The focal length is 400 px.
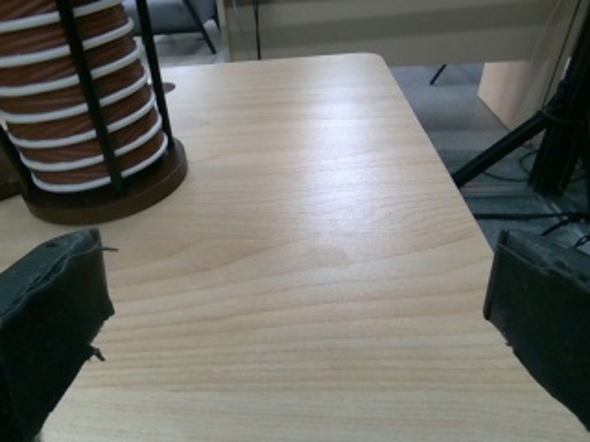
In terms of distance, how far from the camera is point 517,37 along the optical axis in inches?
56.96

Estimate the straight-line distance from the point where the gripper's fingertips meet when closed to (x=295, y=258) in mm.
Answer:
83

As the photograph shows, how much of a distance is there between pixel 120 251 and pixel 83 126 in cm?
6.9

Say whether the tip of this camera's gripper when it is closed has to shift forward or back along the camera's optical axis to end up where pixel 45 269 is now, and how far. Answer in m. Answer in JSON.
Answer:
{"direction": "back", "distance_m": 0.045}

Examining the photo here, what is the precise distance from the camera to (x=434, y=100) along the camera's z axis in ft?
6.917

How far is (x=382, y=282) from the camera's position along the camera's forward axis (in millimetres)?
181

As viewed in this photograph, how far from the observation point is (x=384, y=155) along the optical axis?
0.907 ft

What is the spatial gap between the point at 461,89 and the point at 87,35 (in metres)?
2.335

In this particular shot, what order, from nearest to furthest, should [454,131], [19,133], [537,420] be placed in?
1. [537,420]
2. [19,133]
3. [454,131]

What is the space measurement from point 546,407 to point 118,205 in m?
0.214

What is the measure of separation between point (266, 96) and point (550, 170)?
1.241 m

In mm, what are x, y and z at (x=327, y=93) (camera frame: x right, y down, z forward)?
(30, -121, 380)

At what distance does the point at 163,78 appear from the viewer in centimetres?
45.1

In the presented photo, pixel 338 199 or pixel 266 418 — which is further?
pixel 338 199

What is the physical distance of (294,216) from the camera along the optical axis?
22.3 cm

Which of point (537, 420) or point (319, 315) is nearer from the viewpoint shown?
point (537, 420)

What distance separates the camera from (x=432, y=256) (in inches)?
7.61

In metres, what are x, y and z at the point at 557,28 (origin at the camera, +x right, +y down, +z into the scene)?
(0.879, -0.648, 1.413)

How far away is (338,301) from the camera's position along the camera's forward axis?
17.3 centimetres

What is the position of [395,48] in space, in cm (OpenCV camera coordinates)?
(35.9, -62.2, 147.3)

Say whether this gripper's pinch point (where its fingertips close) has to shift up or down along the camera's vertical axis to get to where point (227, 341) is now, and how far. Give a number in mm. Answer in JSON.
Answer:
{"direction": "down", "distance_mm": 41}

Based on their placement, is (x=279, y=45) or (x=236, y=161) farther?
(x=279, y=45)

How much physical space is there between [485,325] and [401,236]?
2.34 inches

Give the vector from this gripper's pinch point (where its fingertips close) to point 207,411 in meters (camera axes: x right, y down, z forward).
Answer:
(-0.030, 0.059, 0.022)

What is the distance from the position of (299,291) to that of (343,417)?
57 mm

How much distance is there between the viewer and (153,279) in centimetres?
18.7

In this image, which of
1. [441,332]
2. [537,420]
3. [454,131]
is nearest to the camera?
[537,420]
